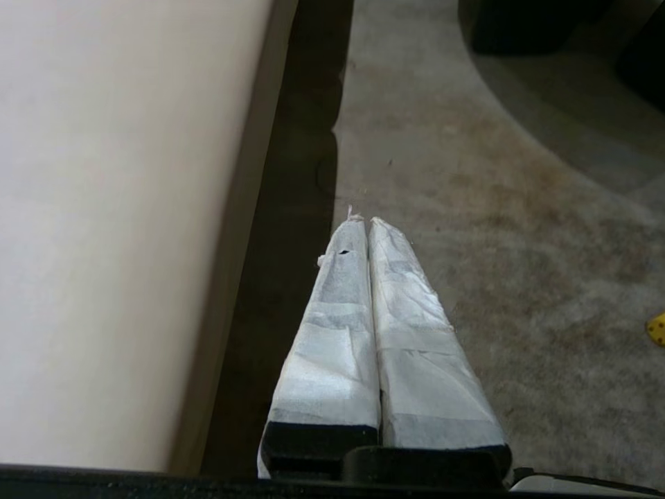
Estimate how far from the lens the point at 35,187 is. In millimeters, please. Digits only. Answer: 298
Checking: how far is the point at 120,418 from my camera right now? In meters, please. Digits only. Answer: 0.252
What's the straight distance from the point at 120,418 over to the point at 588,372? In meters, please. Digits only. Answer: 0.758
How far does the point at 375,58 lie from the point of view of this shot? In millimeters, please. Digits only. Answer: 1054
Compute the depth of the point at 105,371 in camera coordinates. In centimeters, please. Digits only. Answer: 26.0
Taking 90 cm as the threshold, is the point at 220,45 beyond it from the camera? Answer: No.
